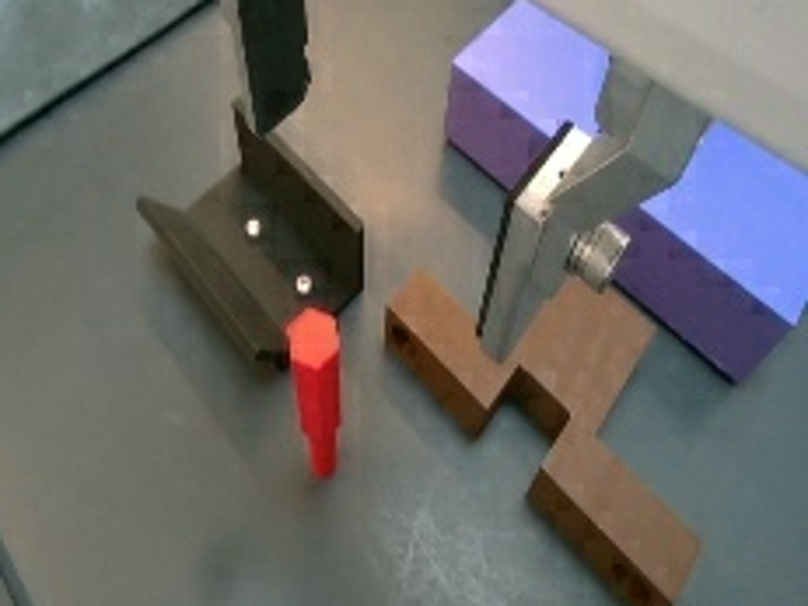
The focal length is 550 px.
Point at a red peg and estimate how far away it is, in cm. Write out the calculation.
Pixel: (320, 394)
Edges: (297, 395), (339, 391)
Apparent size = sqrt((339 - 297)^2 + (395 - 391)^2) = 42 px
Real size ≈ 1.8 cm
Depth = focal length * real size / apparent size = 550 * 1.8 / 42 = 23.6 cm
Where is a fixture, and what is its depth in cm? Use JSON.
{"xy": [257, 253], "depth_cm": 36.2}
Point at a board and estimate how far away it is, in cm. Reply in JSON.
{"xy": [536, 85], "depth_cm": 36.3}
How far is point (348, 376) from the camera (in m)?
0.33
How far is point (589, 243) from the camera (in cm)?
11.1
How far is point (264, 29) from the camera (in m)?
0.15
